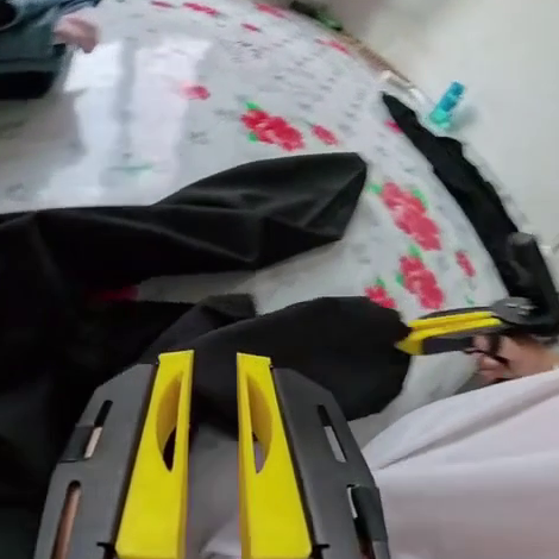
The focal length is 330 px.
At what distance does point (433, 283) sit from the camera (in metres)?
0.76

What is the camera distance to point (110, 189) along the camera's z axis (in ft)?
1.44

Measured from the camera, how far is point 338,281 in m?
0.57

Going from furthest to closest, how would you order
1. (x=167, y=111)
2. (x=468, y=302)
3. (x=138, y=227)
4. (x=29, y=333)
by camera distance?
(x=468, y=302) > (x=167, y=111) > (x=138, y=227) > (x=29, y=333)

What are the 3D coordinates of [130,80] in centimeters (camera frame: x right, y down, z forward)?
(-29.1, -44.2, 62.2)

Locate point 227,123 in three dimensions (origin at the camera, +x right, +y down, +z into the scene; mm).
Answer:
(-97, -330, 674)

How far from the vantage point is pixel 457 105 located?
1578 mm

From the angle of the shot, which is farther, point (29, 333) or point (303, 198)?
point (303, 198)

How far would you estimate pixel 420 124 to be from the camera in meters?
1.30

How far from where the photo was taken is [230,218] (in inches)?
16.66

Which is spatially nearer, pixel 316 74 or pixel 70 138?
pixel 70 138

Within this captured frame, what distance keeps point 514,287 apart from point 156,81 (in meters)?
1.20

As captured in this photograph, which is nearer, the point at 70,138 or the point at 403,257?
the point at 70,138

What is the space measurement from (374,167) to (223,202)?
58.5 centimetres

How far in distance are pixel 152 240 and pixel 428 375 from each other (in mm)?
518

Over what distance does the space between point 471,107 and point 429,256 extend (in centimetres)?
137.9

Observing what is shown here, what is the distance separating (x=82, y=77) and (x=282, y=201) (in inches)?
19.36

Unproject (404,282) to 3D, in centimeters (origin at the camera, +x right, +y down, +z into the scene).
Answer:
(26.1, -0.1, 68.9)

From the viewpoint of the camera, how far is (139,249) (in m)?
0.33

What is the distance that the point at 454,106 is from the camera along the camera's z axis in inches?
62.48

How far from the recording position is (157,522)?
0.05 m

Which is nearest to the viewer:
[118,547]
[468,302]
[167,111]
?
[118,547]

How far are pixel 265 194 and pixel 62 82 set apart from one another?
1.552 feet
